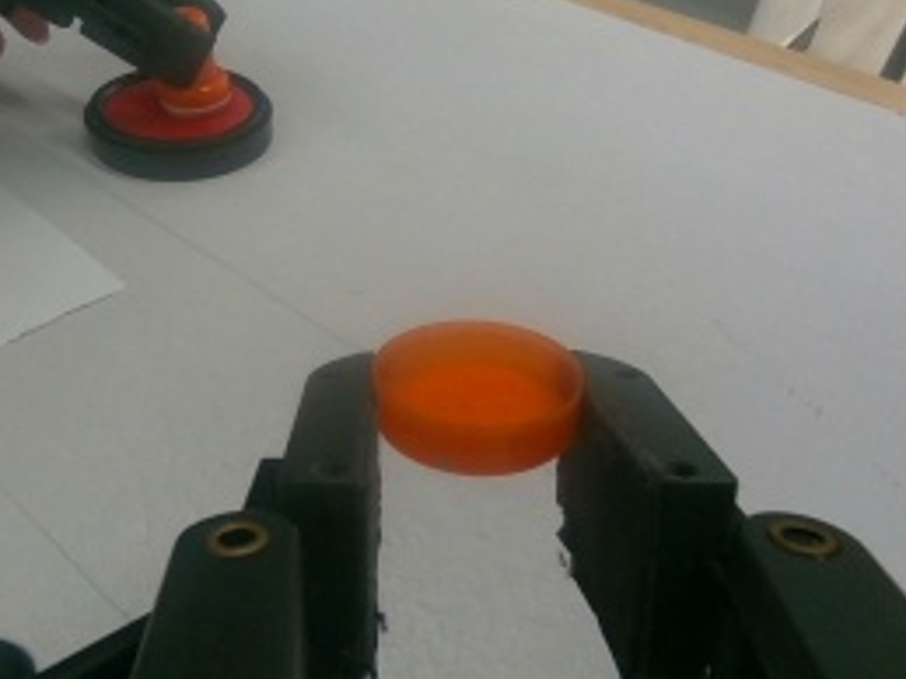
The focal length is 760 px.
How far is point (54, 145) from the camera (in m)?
0.284
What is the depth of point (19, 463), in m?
0.180
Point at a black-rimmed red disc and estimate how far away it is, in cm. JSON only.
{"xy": [155, 145], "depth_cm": 26.4}
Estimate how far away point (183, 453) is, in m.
0.186
